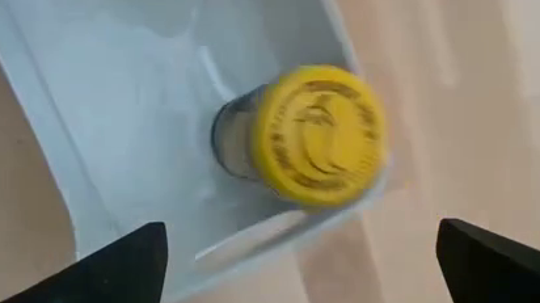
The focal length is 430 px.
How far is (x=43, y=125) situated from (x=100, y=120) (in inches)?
1.12

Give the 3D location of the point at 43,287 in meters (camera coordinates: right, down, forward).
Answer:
(-0.038, 0.023, 0.068)

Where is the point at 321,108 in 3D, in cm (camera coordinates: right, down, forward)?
(1.7, -1.5, 14.6)

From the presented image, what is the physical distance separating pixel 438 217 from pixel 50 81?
0.253 meters

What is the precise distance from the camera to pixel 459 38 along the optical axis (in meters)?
0.289

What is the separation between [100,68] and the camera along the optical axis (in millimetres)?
233

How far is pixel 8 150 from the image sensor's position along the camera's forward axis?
22.3cm

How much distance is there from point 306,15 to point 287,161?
0.463 feet

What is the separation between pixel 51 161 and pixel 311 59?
158 millimetres

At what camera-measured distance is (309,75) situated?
14.6 centimetres

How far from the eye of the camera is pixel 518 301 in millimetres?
78

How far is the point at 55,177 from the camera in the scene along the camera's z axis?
0.224 metres

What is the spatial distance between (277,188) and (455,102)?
193 mm

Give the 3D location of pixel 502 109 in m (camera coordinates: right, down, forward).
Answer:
(0.160, -0.029, 0.298)

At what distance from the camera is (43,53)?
225 millimetres

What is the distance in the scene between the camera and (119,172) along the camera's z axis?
0.235 meters

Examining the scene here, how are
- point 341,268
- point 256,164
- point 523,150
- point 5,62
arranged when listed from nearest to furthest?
point 256,164, point 5,62, point 341,268, point 523,150

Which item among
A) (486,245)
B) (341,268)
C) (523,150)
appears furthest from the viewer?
(523,150)

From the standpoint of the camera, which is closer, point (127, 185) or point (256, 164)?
point (256, 164)

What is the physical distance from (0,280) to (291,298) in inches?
6.56

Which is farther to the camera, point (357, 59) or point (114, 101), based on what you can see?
point (357, 59)

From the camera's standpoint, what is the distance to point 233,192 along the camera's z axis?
0.815 ft

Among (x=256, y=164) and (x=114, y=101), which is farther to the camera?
(x=114, y=101)
